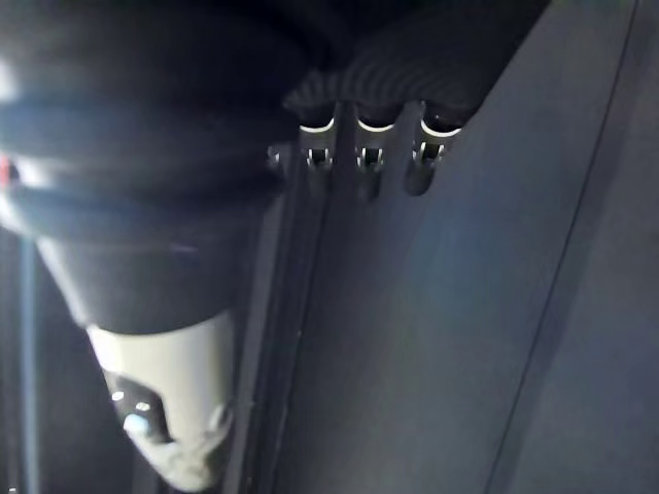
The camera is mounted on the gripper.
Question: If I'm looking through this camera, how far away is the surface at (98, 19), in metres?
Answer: 0.032 metres.

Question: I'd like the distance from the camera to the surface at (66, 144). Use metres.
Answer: 0.038 metres.

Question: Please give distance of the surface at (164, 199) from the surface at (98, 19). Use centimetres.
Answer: 2.1 centimetres.

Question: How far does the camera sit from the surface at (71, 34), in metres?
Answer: 0.032 metres.

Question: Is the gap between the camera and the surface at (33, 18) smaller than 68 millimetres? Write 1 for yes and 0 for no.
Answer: 1

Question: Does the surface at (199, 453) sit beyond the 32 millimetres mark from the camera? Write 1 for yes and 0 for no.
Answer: 1

